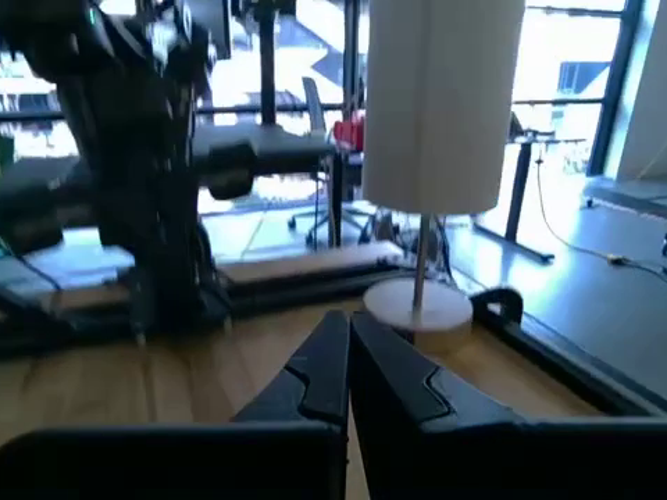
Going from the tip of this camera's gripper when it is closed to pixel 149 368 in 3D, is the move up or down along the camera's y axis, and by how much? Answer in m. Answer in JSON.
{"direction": "down", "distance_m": 0.113}

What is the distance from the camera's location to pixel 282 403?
0.062 meters

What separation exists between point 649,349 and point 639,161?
3187mm

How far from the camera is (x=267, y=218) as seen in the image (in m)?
3.545

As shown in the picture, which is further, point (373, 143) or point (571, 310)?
point (571, 310)

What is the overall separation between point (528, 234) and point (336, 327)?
3731mm

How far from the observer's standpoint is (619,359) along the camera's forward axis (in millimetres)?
2070

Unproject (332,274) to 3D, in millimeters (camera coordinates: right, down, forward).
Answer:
(-2, 38, 702)

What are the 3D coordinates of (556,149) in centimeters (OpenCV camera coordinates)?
(215.3, -97.7, 446.5)

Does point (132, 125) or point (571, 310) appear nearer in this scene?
point (132, 125)

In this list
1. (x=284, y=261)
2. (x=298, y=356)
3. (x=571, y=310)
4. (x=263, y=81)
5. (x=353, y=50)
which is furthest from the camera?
(x=353, y=50)

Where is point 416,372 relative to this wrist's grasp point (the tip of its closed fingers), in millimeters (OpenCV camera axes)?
(9, 1, -36)

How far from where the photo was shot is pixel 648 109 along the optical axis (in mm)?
4411

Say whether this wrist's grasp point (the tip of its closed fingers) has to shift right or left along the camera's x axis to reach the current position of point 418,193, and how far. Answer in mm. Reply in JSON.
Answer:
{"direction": "right", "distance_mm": 83}

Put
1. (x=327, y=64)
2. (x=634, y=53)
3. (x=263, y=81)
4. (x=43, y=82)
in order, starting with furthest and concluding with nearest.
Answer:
1. (x=634, y=53)
2. (x=327, y=64)
3. (x=263, y=81)
4. (x=43, y=82)

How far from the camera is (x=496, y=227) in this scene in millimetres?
3596

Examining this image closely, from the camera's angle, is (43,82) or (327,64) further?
(327,64)

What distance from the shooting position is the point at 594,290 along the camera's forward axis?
105.97 inches

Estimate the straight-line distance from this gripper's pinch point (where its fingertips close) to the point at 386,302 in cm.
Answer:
48.4

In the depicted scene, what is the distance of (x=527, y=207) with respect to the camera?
157.66 inches

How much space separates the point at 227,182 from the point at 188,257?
0.185 meters

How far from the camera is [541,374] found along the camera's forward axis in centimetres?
50.7

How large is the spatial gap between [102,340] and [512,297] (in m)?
0.529

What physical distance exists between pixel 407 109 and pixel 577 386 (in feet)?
1.099

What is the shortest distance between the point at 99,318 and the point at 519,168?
123.18 inches

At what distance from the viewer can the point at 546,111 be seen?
4.280 meters

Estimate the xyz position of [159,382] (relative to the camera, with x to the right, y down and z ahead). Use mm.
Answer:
(-185, 140, 466)
